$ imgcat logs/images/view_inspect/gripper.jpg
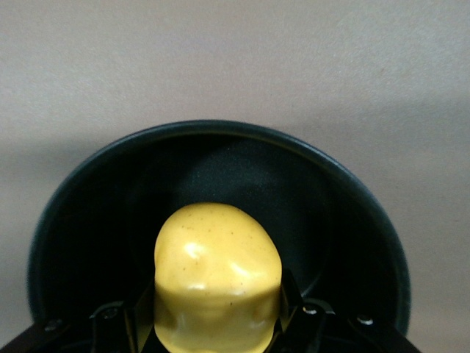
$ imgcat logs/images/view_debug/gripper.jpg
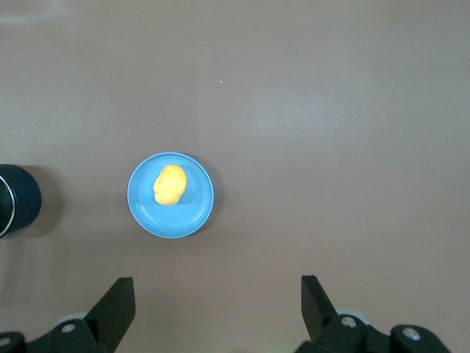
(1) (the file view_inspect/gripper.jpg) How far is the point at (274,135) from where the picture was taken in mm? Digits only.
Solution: 103
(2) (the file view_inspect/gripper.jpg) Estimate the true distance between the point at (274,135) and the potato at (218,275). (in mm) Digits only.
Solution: 69
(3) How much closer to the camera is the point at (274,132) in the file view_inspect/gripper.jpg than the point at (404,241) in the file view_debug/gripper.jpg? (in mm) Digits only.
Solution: 573
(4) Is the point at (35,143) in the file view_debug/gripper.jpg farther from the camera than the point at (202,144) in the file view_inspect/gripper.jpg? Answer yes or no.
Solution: yes
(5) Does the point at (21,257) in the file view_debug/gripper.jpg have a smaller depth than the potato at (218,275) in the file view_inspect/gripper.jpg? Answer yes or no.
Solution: no
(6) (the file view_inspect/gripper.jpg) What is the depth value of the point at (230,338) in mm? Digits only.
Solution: 133
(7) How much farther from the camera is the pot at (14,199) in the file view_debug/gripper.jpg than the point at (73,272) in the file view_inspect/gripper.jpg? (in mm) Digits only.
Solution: 432
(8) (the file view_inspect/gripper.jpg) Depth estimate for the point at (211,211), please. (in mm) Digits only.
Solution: 147
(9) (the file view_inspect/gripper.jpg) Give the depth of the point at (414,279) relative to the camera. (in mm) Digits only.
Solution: 210
